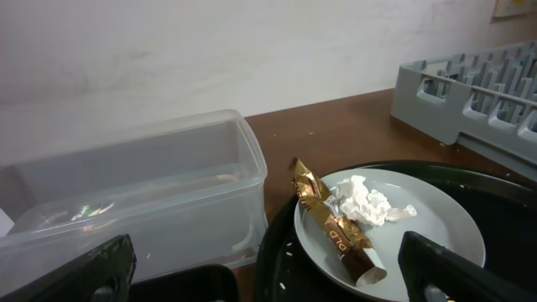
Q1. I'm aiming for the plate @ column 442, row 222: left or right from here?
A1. right

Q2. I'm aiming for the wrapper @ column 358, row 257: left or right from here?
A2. right

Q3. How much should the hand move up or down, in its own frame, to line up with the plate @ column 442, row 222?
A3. down by 0.137 m

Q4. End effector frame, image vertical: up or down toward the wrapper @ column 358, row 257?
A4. down

